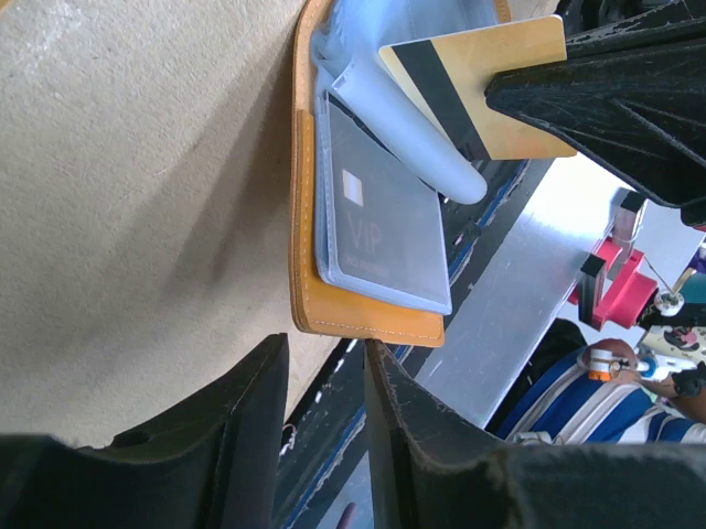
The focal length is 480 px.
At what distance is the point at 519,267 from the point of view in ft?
1.38

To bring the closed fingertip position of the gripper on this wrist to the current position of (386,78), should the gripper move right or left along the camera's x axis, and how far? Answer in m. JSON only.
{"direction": "right", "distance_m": 0.019}

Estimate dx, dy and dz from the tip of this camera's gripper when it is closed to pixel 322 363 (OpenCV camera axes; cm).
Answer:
(-0.7, 2.5, 9.4)

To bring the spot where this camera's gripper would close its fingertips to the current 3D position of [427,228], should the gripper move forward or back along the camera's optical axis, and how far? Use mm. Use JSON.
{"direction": "forward", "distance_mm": 34}

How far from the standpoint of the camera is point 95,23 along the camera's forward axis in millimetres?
95

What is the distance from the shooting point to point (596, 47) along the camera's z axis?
136 mm

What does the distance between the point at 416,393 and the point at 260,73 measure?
94 millimetres

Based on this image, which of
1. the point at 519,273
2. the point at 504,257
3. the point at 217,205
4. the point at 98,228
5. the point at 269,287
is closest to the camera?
the point at 98,228

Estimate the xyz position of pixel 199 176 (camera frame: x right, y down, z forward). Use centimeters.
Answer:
(-4.3, -2.4, 13.1)

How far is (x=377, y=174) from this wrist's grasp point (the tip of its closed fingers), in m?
0.06

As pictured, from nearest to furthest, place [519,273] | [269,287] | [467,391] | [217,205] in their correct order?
1. [217,205]
2. [269,287]
3. [519,273]
4. [467,391]

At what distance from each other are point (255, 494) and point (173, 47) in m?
0.10

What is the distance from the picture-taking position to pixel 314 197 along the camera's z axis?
0.420ft

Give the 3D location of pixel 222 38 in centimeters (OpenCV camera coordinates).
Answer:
(-3.2, -5.6, 11.6)

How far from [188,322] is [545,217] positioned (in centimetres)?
34.5

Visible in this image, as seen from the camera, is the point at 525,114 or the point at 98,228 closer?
the point at 98,228

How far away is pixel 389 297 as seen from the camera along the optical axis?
152 millimetres

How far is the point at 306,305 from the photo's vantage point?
0.405ft

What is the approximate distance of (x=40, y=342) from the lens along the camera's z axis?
0.12 meters

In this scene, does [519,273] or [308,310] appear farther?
[519,273]

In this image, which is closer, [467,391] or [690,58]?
[690,58]

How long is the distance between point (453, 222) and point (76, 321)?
201mm

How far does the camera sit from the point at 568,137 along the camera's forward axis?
15.8cm

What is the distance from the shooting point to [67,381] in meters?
0.13

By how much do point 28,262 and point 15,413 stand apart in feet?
0.15

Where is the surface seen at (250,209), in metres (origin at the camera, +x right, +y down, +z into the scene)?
(-0.033, -0.017, 0.151)
